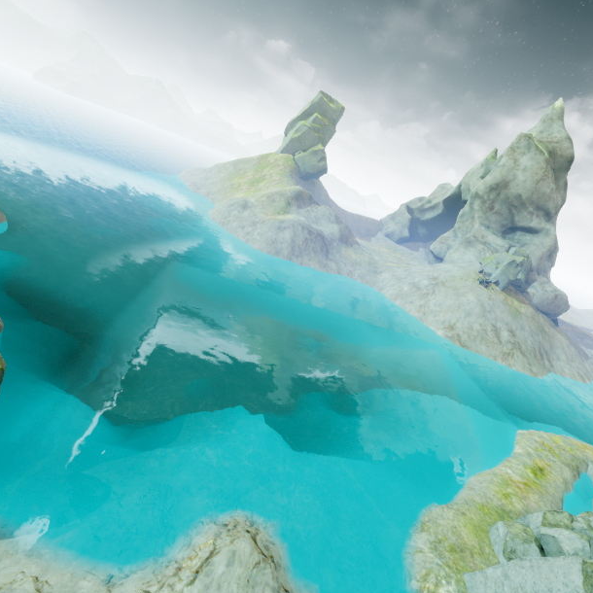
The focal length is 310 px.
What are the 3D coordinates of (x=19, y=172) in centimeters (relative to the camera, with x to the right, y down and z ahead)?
(-4568, -2043, 5094)

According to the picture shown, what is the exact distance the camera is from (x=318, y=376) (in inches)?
1113

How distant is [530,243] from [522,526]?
45.6m

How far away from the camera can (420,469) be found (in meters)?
16.6

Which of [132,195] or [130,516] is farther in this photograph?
[132,195]

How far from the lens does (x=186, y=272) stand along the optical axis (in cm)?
3441

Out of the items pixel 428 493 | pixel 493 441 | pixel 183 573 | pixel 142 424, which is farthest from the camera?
pixel 493 441

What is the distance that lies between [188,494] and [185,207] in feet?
174

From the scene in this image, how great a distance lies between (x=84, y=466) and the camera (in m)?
11.0

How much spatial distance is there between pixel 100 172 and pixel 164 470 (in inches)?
2608

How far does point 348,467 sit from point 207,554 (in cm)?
751

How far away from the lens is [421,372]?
32.8m

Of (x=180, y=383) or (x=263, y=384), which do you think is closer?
(x=180, y=383)

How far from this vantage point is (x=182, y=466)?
11694mm

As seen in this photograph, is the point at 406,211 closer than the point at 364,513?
No

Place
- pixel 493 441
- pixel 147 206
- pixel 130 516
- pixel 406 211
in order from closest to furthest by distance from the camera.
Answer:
pixel 130 516 → pixel 493 441 → pixel 147 206 → pixel 406 211

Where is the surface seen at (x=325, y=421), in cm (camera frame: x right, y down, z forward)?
(192, 841, 2082)

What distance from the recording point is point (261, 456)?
13.1 meters

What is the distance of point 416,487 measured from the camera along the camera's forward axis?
1501 cm

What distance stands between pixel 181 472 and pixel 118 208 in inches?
2103

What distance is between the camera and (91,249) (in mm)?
35773

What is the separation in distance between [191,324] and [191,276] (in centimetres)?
572

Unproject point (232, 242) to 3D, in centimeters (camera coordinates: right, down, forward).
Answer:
(-841, -708, 4093)
